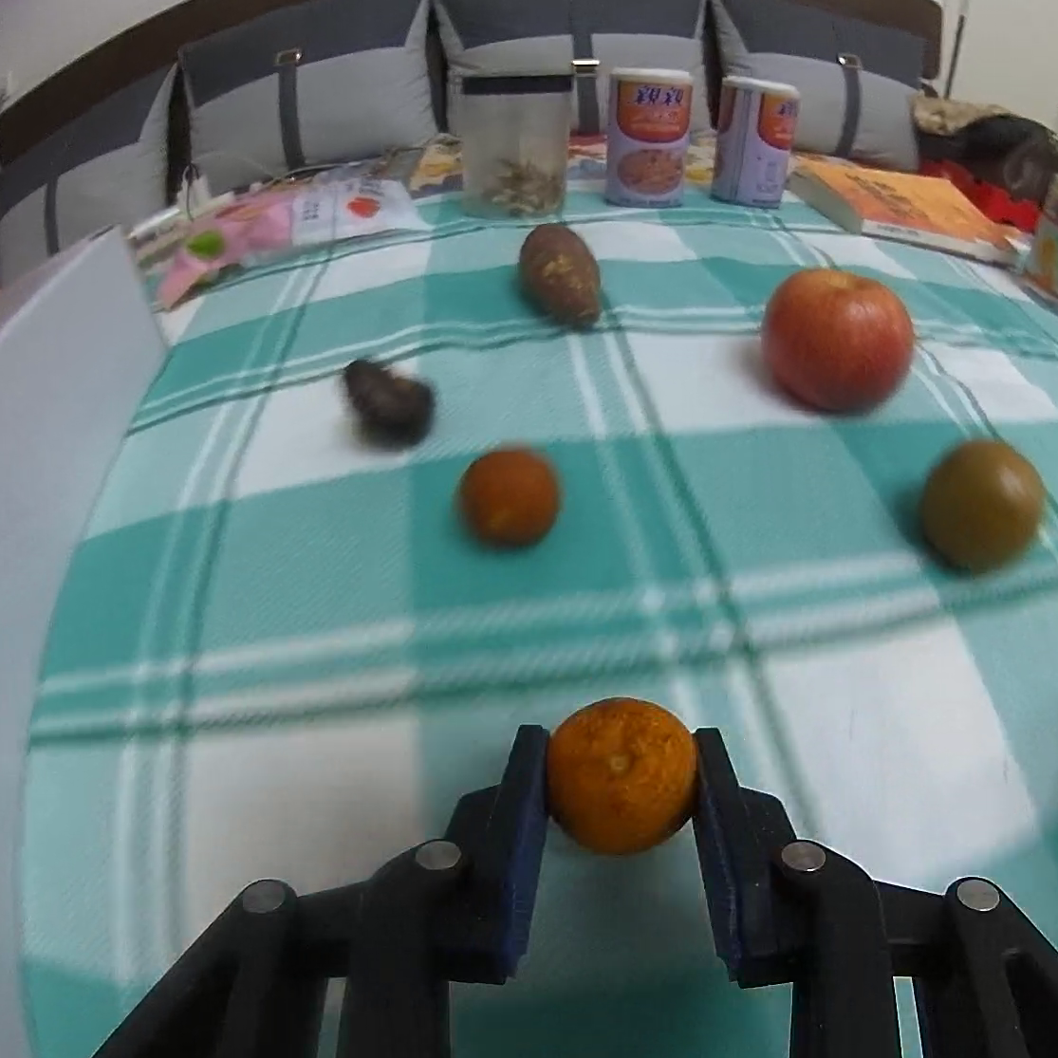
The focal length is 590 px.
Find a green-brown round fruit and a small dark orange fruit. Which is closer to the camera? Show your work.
Green-brown round fruit: pixel (983, 498), depth ≈ 16.3 cm
Small dark orange fruit: pixel (620, 760), depth ≈ 10.0 cm
Depths: 10.0 < 16.3
Closer to the camera: small dark orange fruit
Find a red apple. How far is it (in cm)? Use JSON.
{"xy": [836, 336], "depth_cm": 20.2}
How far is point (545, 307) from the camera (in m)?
0.27
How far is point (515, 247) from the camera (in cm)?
33.0
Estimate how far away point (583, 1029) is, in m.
0.10
